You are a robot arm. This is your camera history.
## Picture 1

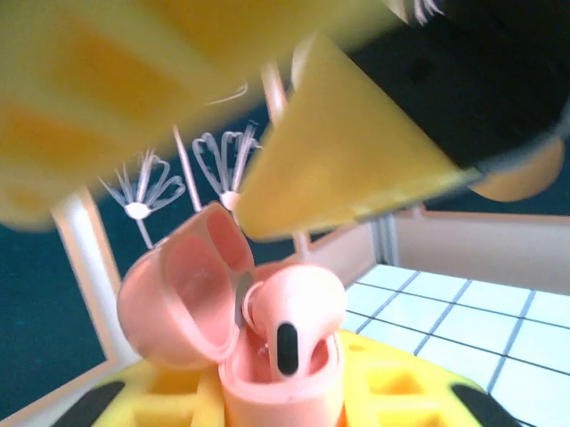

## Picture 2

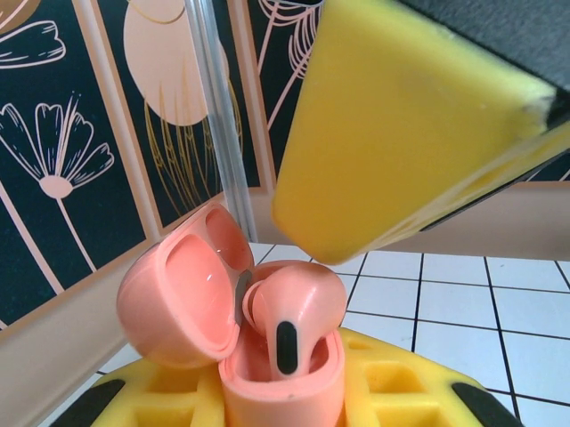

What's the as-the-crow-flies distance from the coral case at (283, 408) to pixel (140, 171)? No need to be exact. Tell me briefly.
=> Roughly 60 centimeters in a straight line.
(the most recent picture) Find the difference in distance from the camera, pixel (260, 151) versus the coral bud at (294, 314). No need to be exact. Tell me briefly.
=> 72 centimeters behind.
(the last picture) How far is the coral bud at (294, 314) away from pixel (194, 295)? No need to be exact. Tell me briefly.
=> Somewhere around 2 centimeters.
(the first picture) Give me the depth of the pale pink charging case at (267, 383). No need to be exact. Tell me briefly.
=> Looks like 6 centimeters.
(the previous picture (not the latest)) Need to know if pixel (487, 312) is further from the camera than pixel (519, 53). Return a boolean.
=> true
